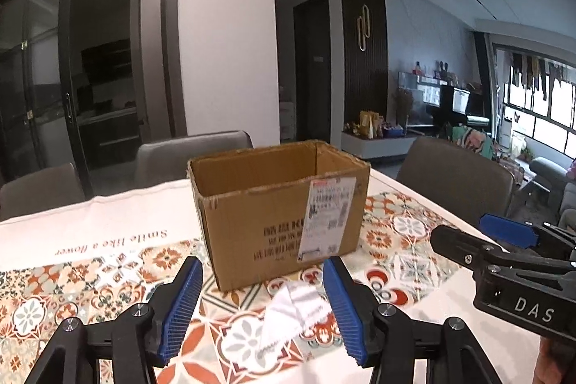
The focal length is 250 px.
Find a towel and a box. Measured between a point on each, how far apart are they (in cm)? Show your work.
Towel: at (296, 307), depth ~ 29.5 cm
Box: at (280, 209), depth ~ 29.3 cm
Gap across the image ~ 12.7 cm
Depth gap = 29.5 - 29.3 = 0.2 cm
Total distance = sqrt(gap across the image**2 + depth gap**2) = sqrt(12.7**2 + 0.2**2) = 12.7 cm
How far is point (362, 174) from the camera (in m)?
0.319
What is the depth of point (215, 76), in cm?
130.8
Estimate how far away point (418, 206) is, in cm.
50.2
